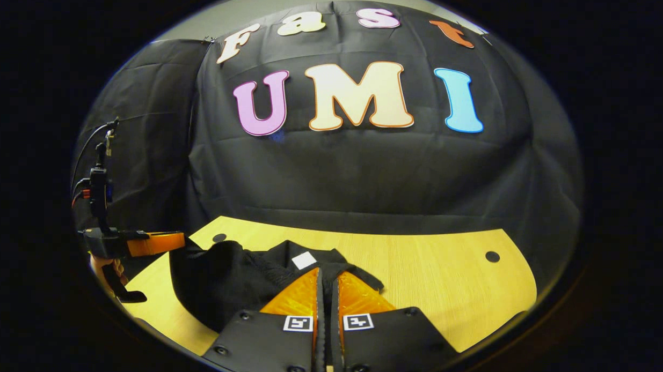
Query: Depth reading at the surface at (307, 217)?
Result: 706 millimetres
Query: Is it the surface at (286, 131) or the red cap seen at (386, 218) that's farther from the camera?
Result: I can't tell, because I don't see any red cap.
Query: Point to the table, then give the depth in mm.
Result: (445, 284), 247 millimetres
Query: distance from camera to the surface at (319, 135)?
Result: 597 millimetres
